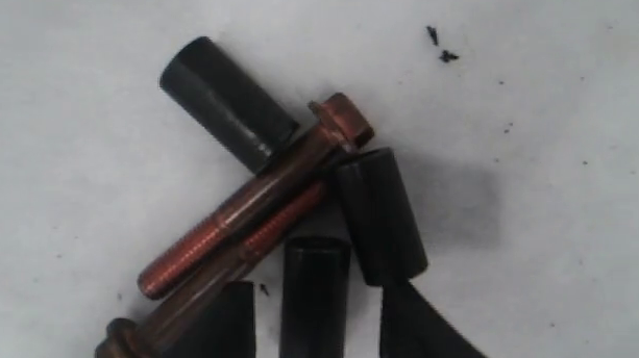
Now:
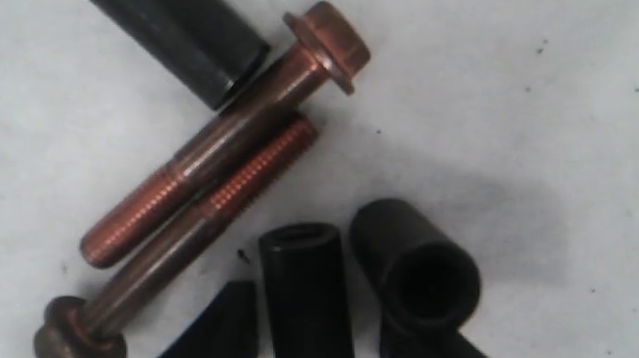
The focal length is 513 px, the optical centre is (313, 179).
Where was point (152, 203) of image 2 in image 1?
[198, 246]
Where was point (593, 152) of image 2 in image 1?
[550, 212]
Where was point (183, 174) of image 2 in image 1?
[225, 222]
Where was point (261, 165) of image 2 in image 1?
[286, 216]
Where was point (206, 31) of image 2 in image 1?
[251, 115]
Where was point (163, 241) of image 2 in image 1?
[205, 276]
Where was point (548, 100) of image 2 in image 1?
[514, 170]
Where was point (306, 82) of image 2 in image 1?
[324, 153]
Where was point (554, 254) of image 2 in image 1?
[520, 294]
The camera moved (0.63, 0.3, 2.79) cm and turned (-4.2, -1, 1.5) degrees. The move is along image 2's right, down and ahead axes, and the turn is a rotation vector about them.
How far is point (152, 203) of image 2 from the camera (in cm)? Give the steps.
Match in image 1: (198, 246)
Lens distortion: small
With the camera's turn undone = (198, 246) rotated by (4.2, 1, -1.5) degrees = (209, 211)
Shift in x = 209 - 152 = 57 px
Pixels from centre = 209 - 313 = -104 px
Depth = (focal length * move right - pixels from centre * move ahead) / shift = (513 * 0.63 - (-104) * 2.79) / 57 = (323.19 - (-290.16)) / 57 = 613.35 / 57 = 10.8 cm
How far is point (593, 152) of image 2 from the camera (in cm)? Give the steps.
Match in image 1: (550, 212)
Lens distortion: small
With the camera's turn undone = (550, 212) rotated by (4.2, 1, -1.5) degrees = (561, 168)
Shift in x = 561 - 593 = -32 px
Pixels from centre = 561 - 313 = 248 px
Depth = (focal length * move right - pixels from centre * move ahead) / shift = (513 * 0.63 - 248 * 2.79) / (-32) = (323.19 - 691.92) / (-32) = -368.73 / (-32) = 11.5 cm
